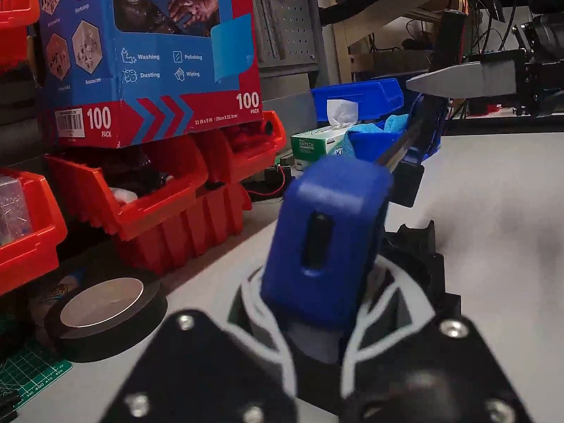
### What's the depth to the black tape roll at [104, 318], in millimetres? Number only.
265

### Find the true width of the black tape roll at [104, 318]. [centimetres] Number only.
10.1

